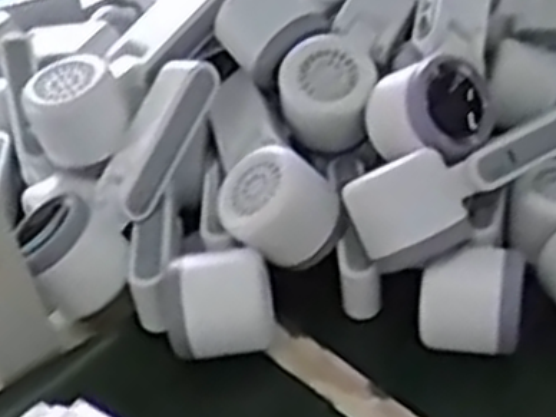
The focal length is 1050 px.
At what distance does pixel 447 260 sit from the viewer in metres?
0.583

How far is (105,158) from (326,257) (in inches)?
5.97

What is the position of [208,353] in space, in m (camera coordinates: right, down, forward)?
(-0.038, 0.080, 0.580)

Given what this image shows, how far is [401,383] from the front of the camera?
1.895ft

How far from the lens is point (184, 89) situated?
0.639 m

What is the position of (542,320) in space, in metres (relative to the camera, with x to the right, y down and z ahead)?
(0.149, 0.063, 0.581)

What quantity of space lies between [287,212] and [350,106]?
3.26 inches

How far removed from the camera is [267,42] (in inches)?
25.74

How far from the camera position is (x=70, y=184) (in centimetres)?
65.4

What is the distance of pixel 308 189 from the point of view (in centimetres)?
58.2

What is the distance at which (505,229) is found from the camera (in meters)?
0.602

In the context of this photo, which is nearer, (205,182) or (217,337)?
(217,337)

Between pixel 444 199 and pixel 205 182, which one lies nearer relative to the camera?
pixel 444 199

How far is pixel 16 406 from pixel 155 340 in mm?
85

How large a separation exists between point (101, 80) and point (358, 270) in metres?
0.196

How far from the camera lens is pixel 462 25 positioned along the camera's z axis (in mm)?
621

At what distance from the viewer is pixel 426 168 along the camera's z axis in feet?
1.876

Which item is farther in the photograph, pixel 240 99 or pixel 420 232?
pixel 240 99

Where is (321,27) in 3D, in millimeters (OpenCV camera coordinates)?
(27, -112, 660)

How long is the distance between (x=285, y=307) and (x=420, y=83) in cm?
15.3

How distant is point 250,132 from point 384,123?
86mm
